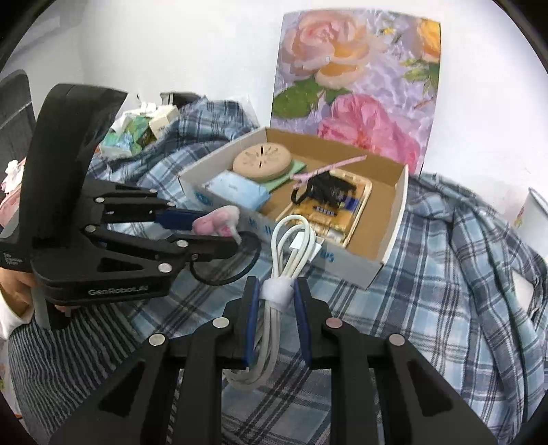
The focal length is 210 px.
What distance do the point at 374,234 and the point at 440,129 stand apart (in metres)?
0.26

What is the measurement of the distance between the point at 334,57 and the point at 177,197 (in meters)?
0.34

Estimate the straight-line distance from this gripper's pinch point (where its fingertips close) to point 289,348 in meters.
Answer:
0.05

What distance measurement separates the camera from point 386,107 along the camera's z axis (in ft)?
0.81

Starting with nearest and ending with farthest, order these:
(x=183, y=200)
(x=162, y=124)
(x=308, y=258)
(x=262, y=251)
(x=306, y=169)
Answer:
(x=308, y=258) → (x=262, y=251) → (x=183, y=200) → (x=306, y=169) → (x=162, y=124)

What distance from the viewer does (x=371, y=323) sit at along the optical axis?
139mm

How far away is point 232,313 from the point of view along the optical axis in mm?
85

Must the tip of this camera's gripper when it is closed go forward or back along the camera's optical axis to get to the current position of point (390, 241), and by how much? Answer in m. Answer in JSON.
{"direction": "forward", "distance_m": 0.019}

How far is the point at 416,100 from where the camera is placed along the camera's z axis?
8.24 inches

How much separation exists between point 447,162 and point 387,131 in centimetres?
14.5

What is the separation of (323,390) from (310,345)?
0.08 meters

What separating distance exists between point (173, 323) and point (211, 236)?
0.267ft

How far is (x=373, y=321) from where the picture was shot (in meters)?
0.14

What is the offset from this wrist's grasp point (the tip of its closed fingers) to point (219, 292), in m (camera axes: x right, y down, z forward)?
(-0.046, 0.017, 0.038)

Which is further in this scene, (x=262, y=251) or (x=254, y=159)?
(x=254, y=159)

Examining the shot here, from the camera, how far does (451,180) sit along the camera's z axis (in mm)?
239

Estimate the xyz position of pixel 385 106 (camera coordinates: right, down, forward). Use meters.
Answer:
(0.169, -0.183, 0.245)

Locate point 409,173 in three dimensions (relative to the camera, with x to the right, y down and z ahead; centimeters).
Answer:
(20.6, -8.3, 26.3)

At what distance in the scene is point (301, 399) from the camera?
0.336 ft

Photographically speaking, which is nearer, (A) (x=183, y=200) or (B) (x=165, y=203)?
(B) (x=165, y=203)

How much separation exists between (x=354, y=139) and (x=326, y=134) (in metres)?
0.05

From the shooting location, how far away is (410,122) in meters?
0.23

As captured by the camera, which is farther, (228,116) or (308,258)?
(228,116)

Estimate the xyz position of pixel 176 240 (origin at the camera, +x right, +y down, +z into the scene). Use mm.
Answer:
(-62, 8, 125)

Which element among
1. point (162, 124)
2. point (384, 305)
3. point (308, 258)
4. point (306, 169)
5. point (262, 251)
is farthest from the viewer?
point (162, 124)

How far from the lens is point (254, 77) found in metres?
0.40

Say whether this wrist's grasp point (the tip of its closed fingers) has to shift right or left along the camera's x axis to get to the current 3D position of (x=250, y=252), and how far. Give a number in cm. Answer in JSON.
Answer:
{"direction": "left", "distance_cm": 2.2}
